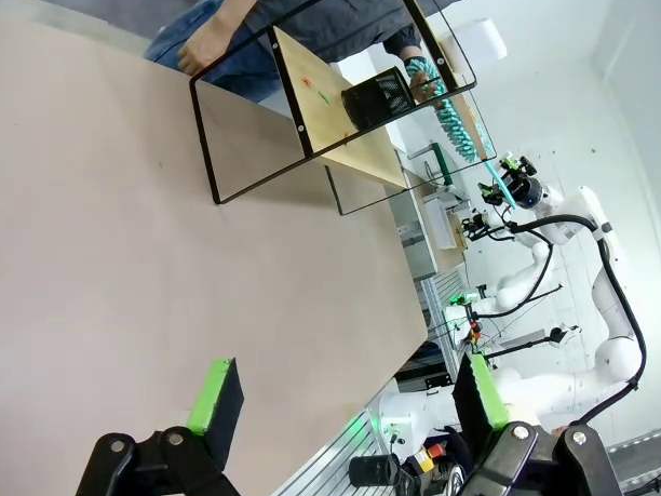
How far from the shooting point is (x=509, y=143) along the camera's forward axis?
3.629m

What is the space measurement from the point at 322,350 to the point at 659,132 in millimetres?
3592

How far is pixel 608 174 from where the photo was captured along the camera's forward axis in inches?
121.29

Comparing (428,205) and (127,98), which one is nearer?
(127,98)

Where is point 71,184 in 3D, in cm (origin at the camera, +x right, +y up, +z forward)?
(-26.4, 6.8, 33.5)

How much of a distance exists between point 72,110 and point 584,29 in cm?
388.2

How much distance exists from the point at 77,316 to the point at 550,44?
396.4 cm

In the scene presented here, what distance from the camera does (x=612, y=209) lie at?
10.051 feet

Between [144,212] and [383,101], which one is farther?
[383,101]

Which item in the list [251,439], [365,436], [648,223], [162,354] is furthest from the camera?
[648,223]

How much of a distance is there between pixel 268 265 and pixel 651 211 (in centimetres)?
391.7

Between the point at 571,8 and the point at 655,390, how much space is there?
361.7 centimetres

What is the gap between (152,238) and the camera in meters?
0.415

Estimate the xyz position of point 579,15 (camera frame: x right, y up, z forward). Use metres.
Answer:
(2.106, 2.014, 2.424)

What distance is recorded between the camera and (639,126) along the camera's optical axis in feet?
8.892

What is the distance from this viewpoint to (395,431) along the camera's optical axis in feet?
3.373

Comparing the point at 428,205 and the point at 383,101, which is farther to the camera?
the point at 428,205

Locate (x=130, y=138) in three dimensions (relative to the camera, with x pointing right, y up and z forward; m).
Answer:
(-0.245, 0.136, 0.424)

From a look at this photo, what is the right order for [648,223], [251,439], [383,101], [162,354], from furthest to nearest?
[648,223]
[383,101]
[251,439]
[162,354]

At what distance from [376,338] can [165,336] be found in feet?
1.891

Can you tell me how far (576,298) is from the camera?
10.763 ft

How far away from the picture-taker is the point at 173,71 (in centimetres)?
53.2

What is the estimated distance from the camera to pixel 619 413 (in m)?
2.903
